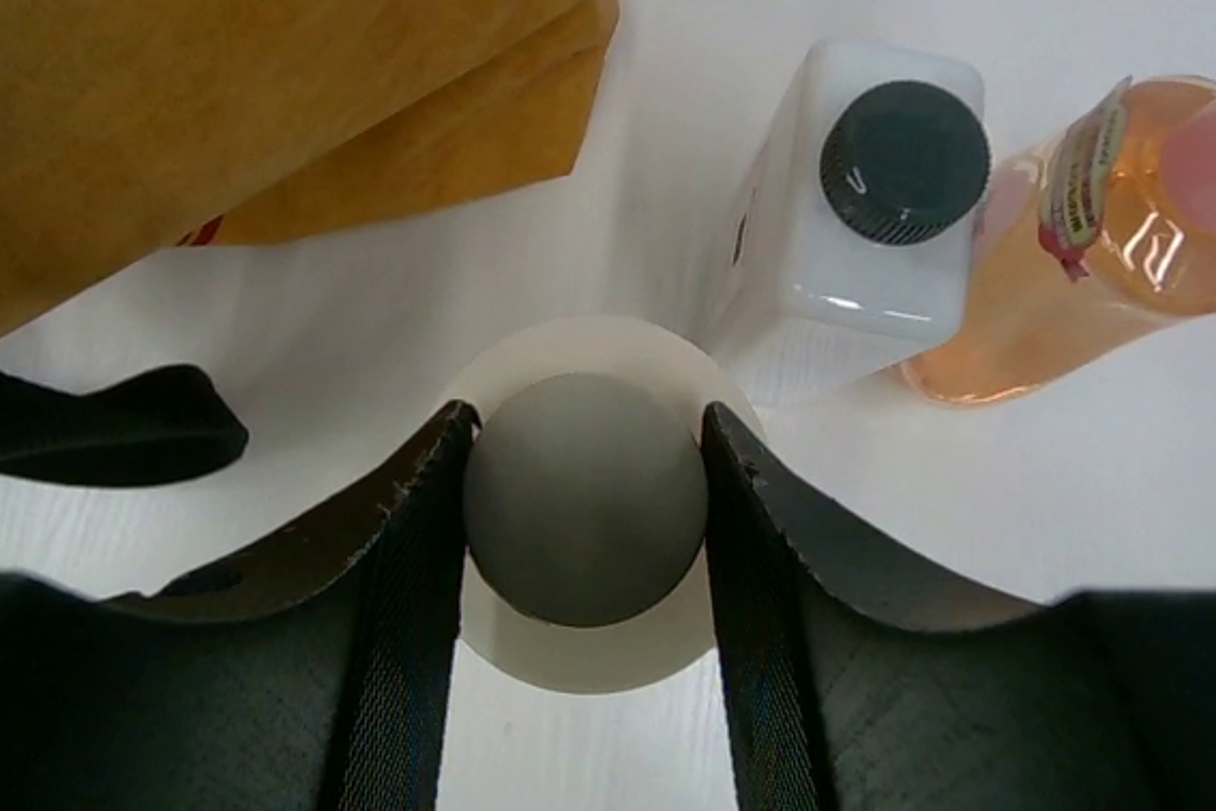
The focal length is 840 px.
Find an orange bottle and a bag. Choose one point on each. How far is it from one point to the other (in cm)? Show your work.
Orange bottle: at (1135, 226), depth: about 19.2 cm
Bag: at (273, 11), depth: about 17.8 cm
Difference in the image plane: about 19.8 cm
Depth difference = 19.2 - 17.8 = 1.4 cm
Total distance = sqrt(difference in the image plane^2 + depth difference^2) = sqrt(19.8^2 + 1.4^2) = 19.8 cm
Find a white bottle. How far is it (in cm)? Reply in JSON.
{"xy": [839, 258], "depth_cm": 19.3}
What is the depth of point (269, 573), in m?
0.078
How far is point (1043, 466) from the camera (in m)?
0.346
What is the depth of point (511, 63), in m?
0.296
